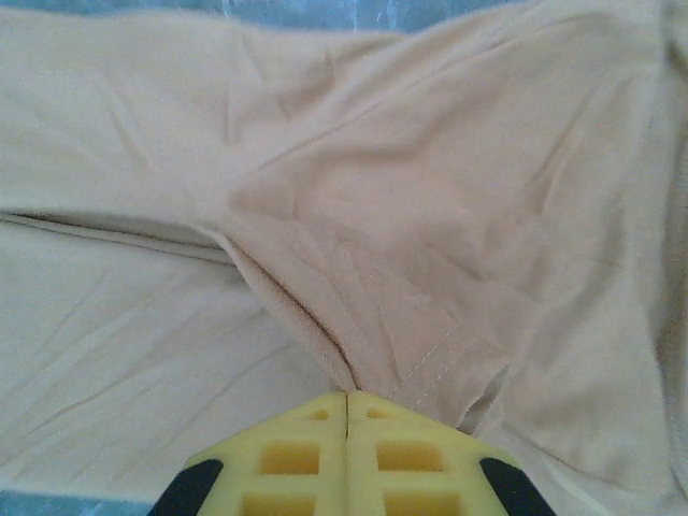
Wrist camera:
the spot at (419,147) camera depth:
0.18 metres
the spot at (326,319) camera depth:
0.17 metres
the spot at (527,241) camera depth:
0.18 metres
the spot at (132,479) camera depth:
0.18 metres
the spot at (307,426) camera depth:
0.07 metres
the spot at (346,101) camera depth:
0.18 metres
